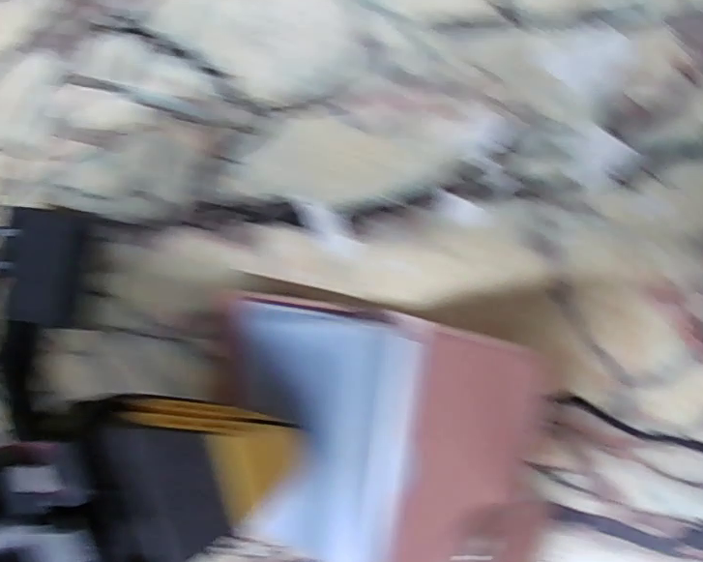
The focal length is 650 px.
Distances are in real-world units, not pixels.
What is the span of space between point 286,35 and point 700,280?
7.92 inches

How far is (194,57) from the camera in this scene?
1.008 ft

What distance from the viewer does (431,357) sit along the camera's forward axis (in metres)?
0.232

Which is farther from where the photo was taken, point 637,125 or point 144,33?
point 144,33

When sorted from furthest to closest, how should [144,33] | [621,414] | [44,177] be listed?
1. [44,177]
2. [144,33]
3. [621,414]

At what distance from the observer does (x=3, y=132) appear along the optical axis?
0.398 metres

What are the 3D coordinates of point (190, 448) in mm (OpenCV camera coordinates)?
(-53, 55, 207)

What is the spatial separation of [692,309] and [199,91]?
0.785ft

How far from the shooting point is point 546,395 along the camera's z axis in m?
0.217

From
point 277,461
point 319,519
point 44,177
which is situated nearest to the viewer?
point 277,461

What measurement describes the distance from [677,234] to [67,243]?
0.682 feet

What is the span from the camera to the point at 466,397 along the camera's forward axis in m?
0.223

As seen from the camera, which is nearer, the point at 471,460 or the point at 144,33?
the point at 471,460

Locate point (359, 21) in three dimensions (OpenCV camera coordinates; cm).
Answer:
(0.4, -11.1, 26.1)

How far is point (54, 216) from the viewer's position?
20.9cm

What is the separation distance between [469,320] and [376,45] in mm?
118

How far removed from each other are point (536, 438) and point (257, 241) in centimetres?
14.3

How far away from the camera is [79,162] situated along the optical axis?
1.144 ft

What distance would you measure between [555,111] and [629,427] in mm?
113

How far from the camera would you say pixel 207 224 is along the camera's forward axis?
29.7 cm

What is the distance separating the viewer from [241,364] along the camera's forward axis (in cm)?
27.8

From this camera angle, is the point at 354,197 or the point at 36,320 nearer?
the point at 36,320

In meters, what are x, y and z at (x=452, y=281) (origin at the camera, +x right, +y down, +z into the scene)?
(0.037, 0.000, 0.237)
